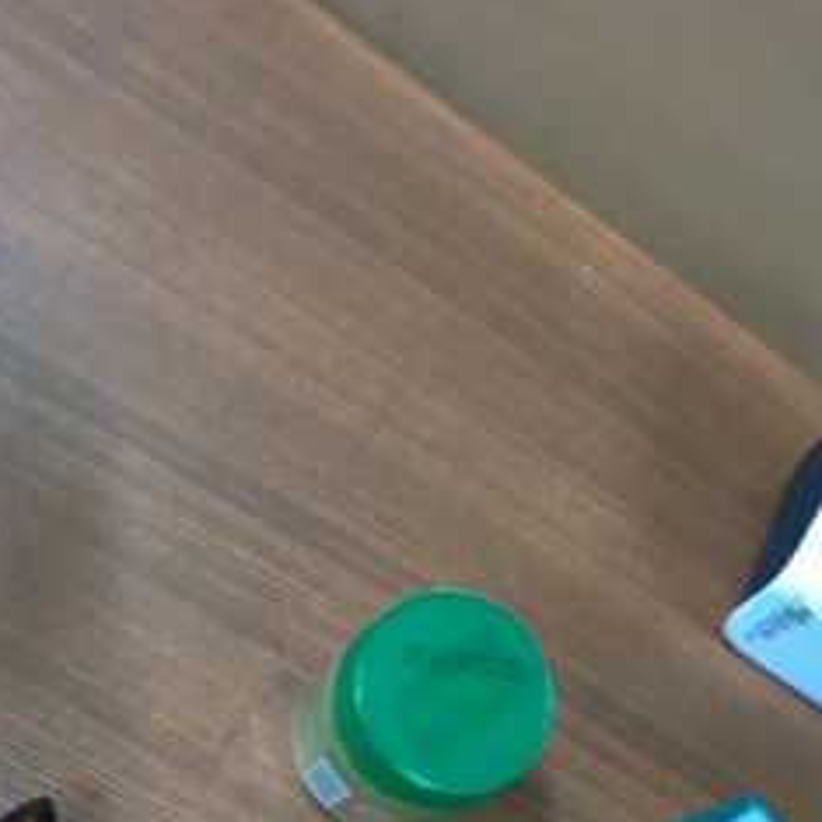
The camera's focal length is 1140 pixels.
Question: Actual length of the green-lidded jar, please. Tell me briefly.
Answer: It measures roughly 3.7 inches.

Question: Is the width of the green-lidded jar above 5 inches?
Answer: no

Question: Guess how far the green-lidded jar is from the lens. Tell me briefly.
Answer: That's 13.4 inches.

